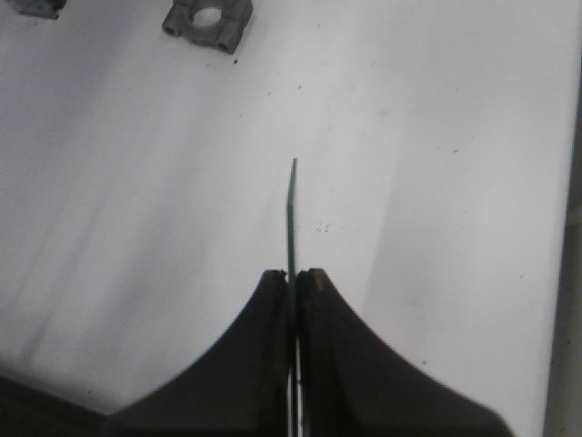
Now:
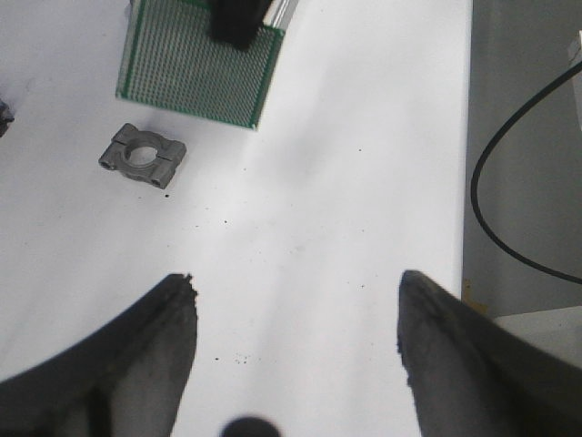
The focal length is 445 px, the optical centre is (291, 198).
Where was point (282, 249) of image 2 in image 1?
[363, 115]
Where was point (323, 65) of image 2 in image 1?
out of view
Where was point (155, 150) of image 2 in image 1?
[219, 11]
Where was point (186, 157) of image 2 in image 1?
[254, 16]
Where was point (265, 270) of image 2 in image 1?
[345, 138]
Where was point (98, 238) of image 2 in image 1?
[170, 109]
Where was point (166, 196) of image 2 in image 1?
[235, 61]
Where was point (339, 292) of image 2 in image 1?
[428, 159]
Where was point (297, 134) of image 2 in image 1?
out of view
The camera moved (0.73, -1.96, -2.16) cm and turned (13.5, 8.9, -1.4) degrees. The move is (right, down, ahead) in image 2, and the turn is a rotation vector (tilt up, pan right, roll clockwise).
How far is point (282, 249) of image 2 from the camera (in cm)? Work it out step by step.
Match in image 1: (363, 115)
Lens distortion: small
Without the rotation = (363, 115) rotated by (-13.5, -8.9, 1.4) degrees = (293, 222)
Disparity in y = 222 - 249 = -27 px
Pixels from centre = 222 - 198 = 24 px
Depth = (focal length * move down - pixels from centre * move ahead) / disparity = (445 * (-1.96) - 24 * (-2.16)) / (-27) = (-872.2 - (-51.84)) / (-27) = -820.36 / (-27) = 30.4 cm
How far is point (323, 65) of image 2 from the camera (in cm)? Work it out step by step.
Match in image 1: out of view, so can't triangulate
Depth ~ 40.7 cm
